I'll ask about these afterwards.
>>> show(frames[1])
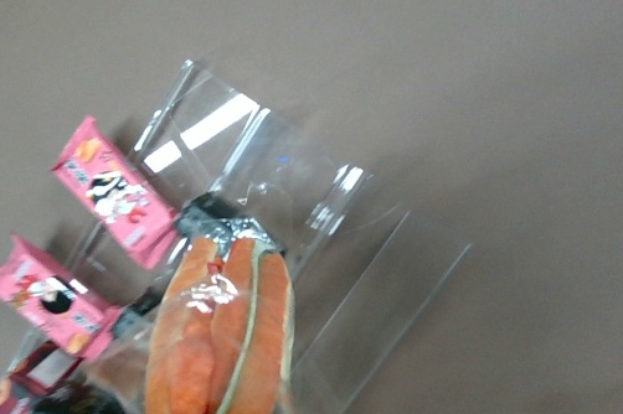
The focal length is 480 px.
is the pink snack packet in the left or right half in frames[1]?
Left
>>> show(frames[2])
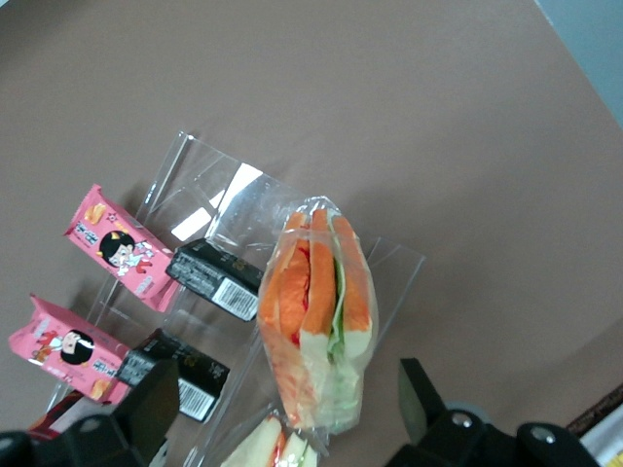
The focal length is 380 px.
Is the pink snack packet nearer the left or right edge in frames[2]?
Left
